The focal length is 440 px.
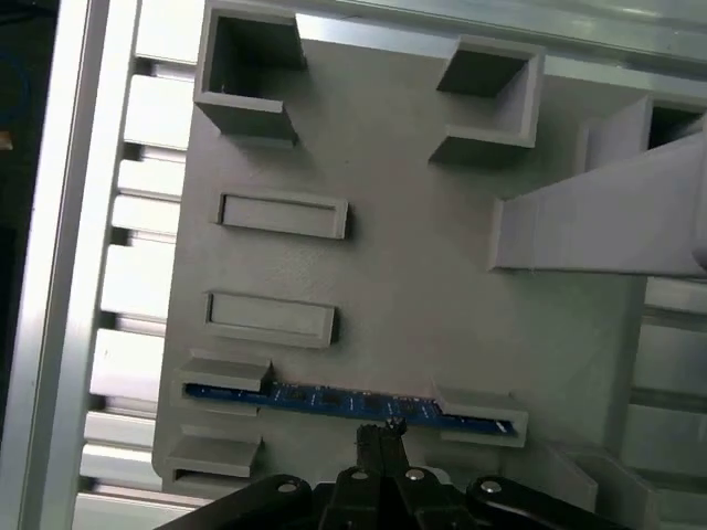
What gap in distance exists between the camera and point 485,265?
0.199m

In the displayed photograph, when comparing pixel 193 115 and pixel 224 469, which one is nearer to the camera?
pixel 224 469

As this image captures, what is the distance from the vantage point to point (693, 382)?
0.211 meters

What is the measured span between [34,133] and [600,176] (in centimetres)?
125.6

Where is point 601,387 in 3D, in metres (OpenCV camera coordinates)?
(0.117, 0.054, 0.203)

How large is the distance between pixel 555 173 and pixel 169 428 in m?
0.212

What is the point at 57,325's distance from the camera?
0.204 m

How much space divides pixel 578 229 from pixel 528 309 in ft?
0.263

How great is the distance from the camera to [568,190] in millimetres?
136

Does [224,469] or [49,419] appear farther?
[49,419]

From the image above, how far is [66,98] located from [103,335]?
0.111 metres

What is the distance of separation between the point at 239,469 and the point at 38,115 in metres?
1.185

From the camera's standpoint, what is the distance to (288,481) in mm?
107

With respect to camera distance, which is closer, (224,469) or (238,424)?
(224,469)

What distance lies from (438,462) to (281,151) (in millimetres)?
159

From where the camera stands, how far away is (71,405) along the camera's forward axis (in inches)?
8.07

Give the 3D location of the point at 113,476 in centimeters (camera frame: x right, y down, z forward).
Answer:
(-11.4, 9.8, 20.6)

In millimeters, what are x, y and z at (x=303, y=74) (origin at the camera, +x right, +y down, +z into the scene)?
(-22, -88, 196)

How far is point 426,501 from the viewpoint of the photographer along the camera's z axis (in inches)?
3.92

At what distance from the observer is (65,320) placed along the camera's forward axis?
8.06 inches

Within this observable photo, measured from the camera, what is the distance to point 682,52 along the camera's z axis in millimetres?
205
